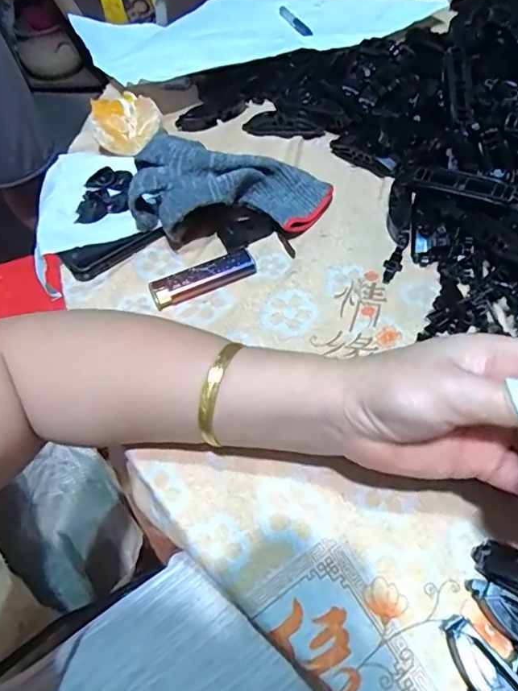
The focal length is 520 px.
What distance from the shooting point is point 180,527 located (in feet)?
0.971

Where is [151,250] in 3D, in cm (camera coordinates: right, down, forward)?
(-8.7, -7.7, 41.4)

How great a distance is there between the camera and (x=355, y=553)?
27.8 cm

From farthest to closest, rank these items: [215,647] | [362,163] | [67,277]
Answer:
[362,163], [67,277], [215,647]

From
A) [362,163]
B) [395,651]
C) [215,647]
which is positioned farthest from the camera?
[362,163]

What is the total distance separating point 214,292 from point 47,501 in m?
0.451

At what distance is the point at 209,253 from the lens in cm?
41.0

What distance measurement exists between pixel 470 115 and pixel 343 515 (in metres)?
0.329

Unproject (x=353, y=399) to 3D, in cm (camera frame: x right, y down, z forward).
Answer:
(4.3, 2.4, 23.6)

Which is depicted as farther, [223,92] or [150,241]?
[223,92]

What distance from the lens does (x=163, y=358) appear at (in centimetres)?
28.5

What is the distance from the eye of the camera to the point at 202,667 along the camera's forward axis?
0.964ft

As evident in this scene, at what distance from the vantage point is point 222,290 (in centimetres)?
38.8

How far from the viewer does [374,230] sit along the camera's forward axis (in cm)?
41.2

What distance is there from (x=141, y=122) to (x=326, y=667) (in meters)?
0.439

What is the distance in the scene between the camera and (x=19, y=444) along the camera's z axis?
295mm

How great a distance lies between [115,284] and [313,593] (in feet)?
0.818

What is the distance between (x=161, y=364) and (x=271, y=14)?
61.0 cm

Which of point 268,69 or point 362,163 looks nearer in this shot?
point 362,163

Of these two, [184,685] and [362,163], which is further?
[362,163]

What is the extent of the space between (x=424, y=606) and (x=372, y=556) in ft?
0.104

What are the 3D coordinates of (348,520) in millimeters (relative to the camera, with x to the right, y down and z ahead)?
(48, 93, 286)

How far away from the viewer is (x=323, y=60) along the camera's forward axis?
539 millimetres
